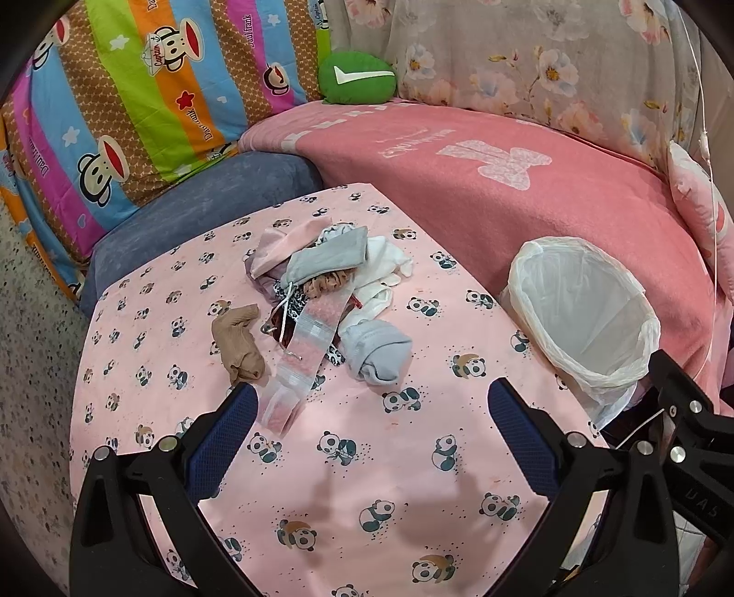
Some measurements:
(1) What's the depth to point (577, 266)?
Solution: 37.6 centimeters
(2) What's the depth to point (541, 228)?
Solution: 40.1 centimeters
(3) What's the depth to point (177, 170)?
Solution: 74.0 centimeters
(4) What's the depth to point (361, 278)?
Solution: 29.9 centimeters
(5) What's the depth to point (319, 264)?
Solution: 26.7 centimeters
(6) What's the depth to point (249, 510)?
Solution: 18.1 centimeters
